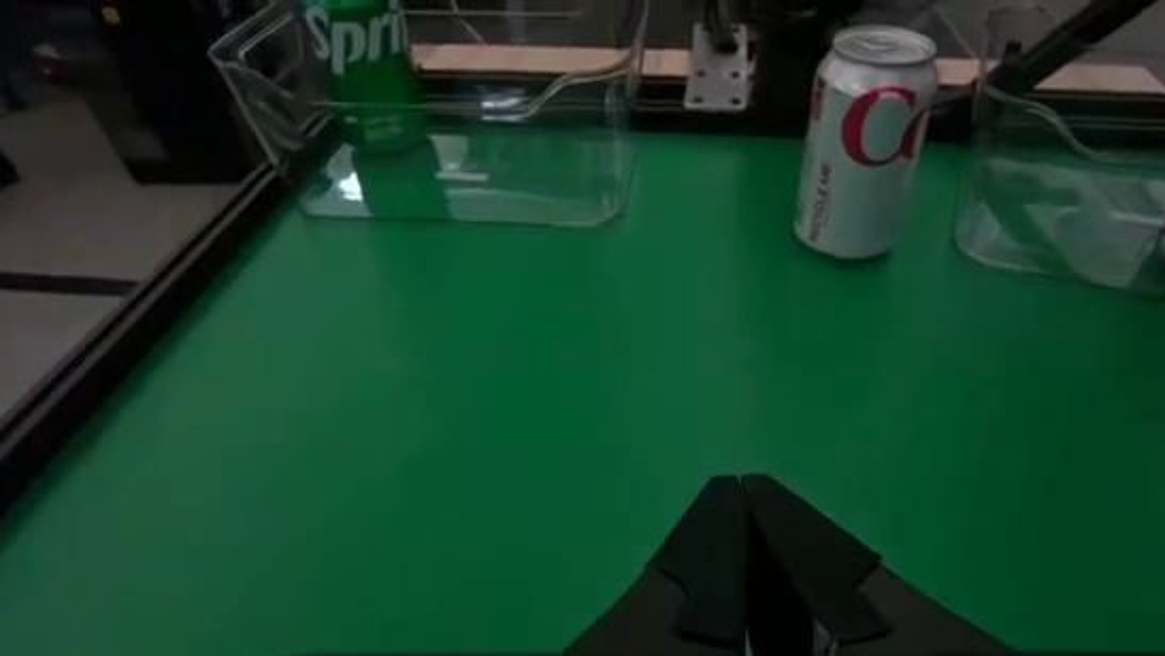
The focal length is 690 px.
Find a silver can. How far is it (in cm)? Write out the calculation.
Location: (874, 86)
Edges: (809, 127), (918, 155)
Size in the image = sqrt((918 - 809)**2 + (155 - 127)**2) = 113 px
True size ~ 6.3 cm
Depth = focal length * true size / size in the image = 690 * 6.3 / 113 = 38.5 cm
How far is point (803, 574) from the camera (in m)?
0.07
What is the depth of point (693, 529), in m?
0.08
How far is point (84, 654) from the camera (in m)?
0.26
